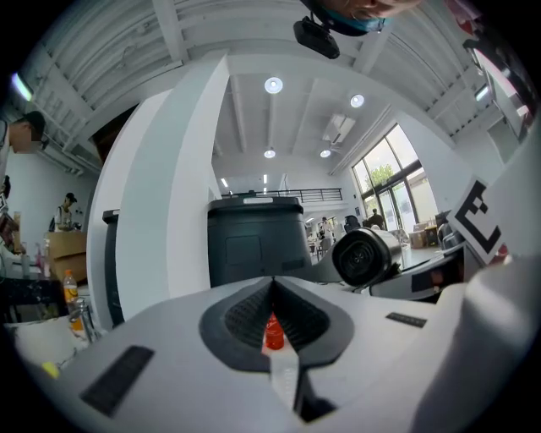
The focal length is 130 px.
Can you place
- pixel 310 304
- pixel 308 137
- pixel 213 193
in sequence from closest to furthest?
pixel 310 304
pixel 213 193
pixel 308 137

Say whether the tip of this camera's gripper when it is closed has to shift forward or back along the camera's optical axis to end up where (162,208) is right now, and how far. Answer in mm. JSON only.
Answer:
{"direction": "forward", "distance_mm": 141}

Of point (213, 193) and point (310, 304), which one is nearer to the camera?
point (310, 304)

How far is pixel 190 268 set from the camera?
31.7cm

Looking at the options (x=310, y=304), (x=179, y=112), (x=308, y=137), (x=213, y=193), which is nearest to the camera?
(x=310, y=304)

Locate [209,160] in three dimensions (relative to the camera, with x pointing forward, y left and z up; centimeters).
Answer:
(54.3, 28.9, 25.8)

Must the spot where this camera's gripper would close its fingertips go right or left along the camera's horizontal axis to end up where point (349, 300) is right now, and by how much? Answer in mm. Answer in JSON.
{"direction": "right", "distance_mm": 39}

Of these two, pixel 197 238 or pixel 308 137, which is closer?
pixel 197 238

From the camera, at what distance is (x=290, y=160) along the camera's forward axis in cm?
599.0

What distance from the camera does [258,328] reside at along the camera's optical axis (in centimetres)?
7.9

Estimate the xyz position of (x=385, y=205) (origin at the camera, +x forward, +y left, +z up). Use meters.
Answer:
(4.361, -4.859, 0.381)

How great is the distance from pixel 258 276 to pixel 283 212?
0.31 m

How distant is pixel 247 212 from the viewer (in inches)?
22.08

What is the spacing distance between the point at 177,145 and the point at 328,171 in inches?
276.44

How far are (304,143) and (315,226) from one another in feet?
12.98

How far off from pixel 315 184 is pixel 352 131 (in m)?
2.97

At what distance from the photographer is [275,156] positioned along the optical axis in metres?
5.93

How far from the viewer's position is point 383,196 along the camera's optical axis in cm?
439.6

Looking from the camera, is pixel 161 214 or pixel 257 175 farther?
pixel 257 175

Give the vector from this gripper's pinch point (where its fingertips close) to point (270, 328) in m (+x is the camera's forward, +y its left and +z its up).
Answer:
(0.175, 0.007, -0.261)

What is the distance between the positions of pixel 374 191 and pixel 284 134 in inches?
184.40

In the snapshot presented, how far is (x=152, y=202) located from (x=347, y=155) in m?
6.68

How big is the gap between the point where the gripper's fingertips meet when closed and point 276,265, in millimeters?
451

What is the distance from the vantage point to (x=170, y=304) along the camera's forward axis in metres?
0.06

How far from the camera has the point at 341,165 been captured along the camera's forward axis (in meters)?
5.65

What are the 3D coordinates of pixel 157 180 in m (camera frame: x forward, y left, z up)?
(0.267, 0.298, 0.091)

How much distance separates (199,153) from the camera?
43.8 cm
